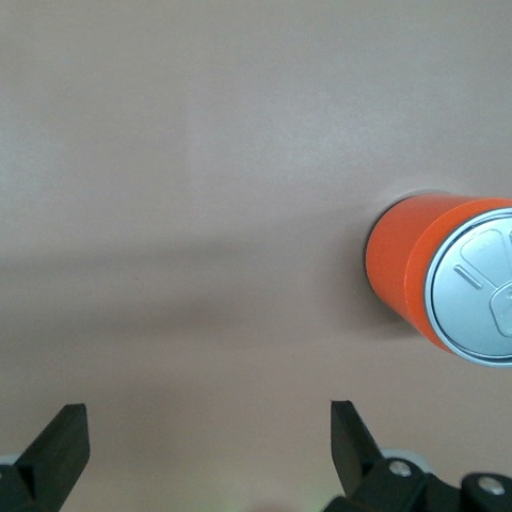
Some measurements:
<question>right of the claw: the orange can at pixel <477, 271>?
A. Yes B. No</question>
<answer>A</answer>
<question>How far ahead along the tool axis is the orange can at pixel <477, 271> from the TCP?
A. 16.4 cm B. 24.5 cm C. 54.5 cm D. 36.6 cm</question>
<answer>B</answer>
